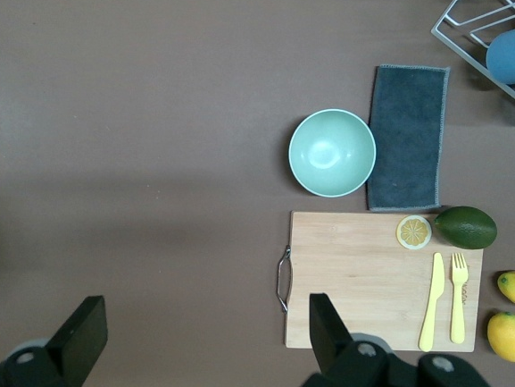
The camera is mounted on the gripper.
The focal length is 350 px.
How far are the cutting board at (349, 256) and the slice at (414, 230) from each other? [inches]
4.6 inches
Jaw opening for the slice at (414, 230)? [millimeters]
59 millimeters
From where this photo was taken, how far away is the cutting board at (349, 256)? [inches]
22.7 inches
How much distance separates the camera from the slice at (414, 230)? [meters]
0.571 meters
